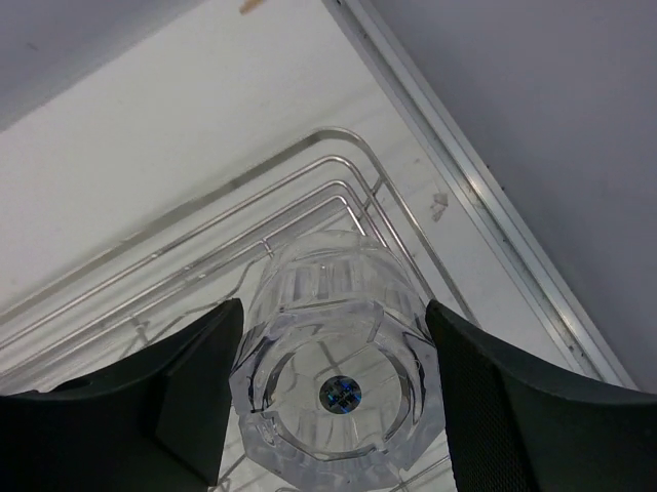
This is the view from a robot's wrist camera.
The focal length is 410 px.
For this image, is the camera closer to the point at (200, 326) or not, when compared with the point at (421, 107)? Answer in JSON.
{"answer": true}
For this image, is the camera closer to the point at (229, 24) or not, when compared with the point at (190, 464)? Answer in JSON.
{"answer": false}
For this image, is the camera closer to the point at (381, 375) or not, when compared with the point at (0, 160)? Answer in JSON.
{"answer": true}
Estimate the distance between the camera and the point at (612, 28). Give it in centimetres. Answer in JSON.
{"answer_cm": 17.3}
